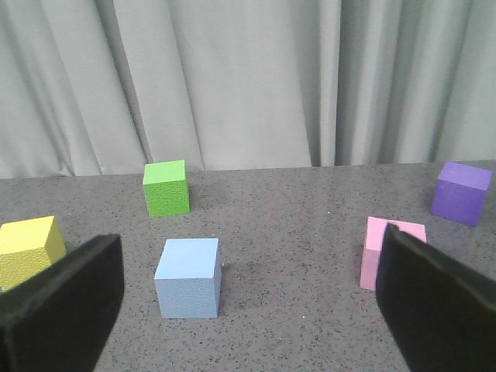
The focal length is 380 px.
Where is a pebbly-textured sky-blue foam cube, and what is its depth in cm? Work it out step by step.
Pixel: (188, 273)
Endpoints: (187, 238), (189, 316)
Span in pixels = sqrt((189 - 187)**2 + (316 - 238)**2) = 78 px
Real span ~ 8.3 cm
Depth = focal length * real span / span in pixels = 380 * 8.3 / 78 = 40.4 cm
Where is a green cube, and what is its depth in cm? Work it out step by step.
Pixel: (164, 180)
Endpoints: (162, 162), (169, 214)
Span in pixels = sqrt((169 - 162)**2 + (214 - 162)**2) = 52 px
Real span ~ 8.2 cm
Depth = focal length * real span / span in pixels = 380 * 8.2 / 52 = 59.9 cm
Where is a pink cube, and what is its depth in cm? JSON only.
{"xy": [376, 225], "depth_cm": 44.3}
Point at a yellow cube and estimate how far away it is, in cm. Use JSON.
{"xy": [32, 243], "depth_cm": 43.8}
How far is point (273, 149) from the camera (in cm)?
67.6
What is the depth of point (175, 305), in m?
0.40
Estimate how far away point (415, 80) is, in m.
0.63
